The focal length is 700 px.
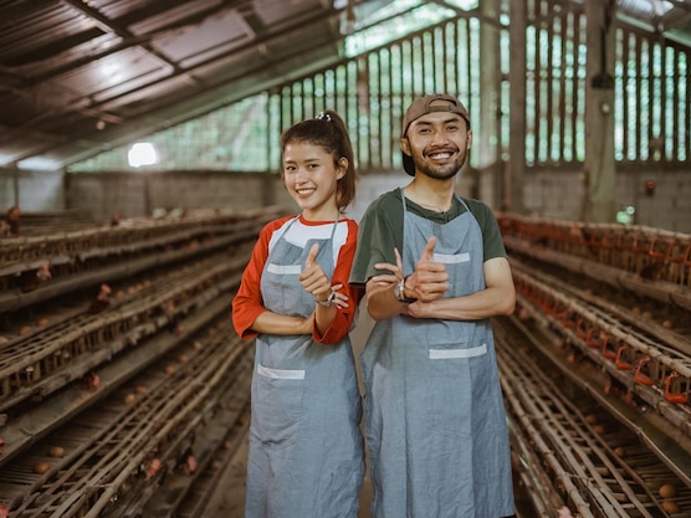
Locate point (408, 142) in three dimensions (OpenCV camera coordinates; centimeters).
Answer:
(19, -36, 216)

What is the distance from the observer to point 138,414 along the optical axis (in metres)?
4.18

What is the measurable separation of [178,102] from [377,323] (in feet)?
38.5

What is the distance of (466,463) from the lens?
2.09 meters

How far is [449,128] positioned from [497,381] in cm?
80

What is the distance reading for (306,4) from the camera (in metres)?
11.2

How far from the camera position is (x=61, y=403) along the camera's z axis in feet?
11.8

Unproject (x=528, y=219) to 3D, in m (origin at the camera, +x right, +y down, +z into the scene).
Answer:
(1.88, -0.41, 7.18)

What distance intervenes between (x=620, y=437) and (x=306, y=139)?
2500 mm

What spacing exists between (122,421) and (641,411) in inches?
109

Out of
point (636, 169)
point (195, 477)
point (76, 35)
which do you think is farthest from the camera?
point (636, 169)

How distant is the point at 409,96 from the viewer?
610 inches

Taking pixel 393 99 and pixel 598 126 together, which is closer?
pixel 598 126

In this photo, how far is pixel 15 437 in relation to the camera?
3025 mm

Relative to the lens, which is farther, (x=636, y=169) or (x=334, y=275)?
(x=636, y=169)

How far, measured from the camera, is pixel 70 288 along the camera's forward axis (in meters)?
4.16

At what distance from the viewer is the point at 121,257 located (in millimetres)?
5267

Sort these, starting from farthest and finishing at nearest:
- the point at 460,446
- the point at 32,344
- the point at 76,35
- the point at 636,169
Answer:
the point at 636,169
the point at 76,35
the point at 32,344
the point at 460,446

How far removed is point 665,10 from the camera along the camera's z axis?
1241 cm

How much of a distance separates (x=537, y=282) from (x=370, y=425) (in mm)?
3575

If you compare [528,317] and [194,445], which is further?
[528,317]

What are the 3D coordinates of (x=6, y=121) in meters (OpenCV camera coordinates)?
(-4.61, -1.88, 9.68)

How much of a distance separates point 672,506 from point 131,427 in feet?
9.05
